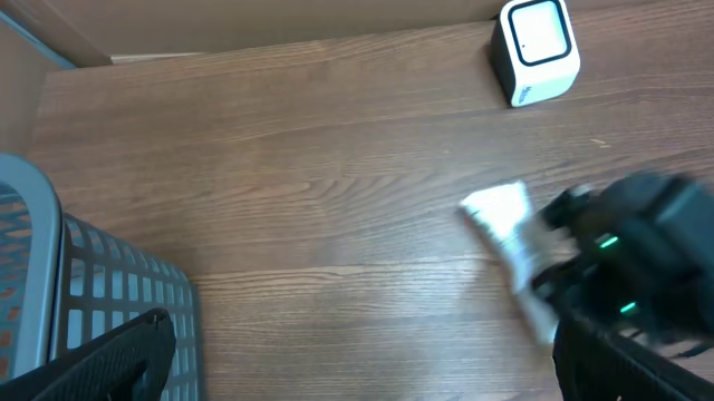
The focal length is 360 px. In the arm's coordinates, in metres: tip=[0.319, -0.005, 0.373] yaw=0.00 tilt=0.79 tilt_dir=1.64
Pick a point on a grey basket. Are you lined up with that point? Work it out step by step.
Grey basket: pixel (83, 282)
Where the gripper would land if lowered straight down: (380, 327)
Gap right in the picture ≈ -0.219 m
Gap up in the picture ≈ 0.030 m
Picture right, in the arm's axes = (cos(yaw), sin(yaw)) = (cos(0.00), sin(0.00)) = (1.000, 0.000)
Picture up, in the arm's axes = (-sin(yaw), cos(yaw)) = (0.000, 1.000)
Move = gap right × picture right + gap up × picture up = -0.219 × (1.000, 0.000) + 0.030 × (0.000, 1.000) = (-0.219, 0.030) m
Goal = tip + move = (0.319, -0.005) + (-0.219, 0.030) = (0.100, 0.025) m
Distance to move = √((-0.219)² + 0.030²) = 0.221 m
Lined up (within 0.02 m)? 0.221 ≥ 0.02, so no
